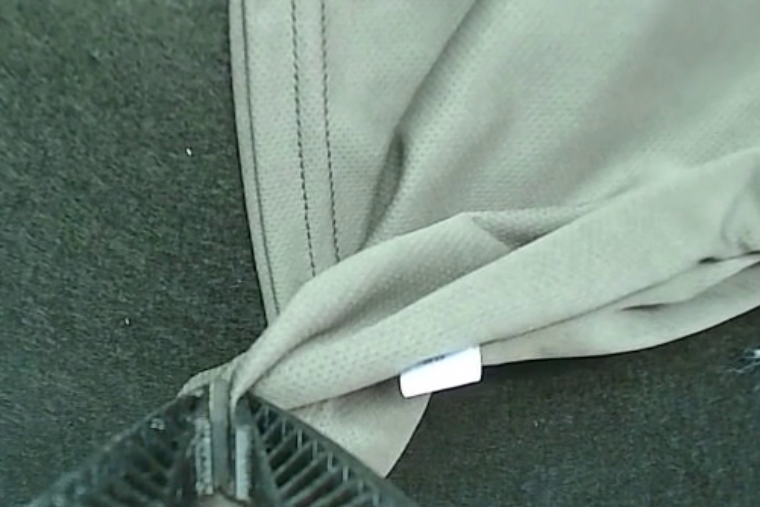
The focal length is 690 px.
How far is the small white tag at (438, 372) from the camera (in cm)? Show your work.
True size ≈ 1.8 cm
Endpoints: (400, 382), (481, 363)
Size in the image = √((481 - 400)² + (382 - 363)²) = 83 px
Depth = focal length × true size / size in the image = 690 × 1.8 / 83 = 15.0 cm
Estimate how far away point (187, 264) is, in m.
0.172
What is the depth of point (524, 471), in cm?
18.8
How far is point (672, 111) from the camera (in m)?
0.154
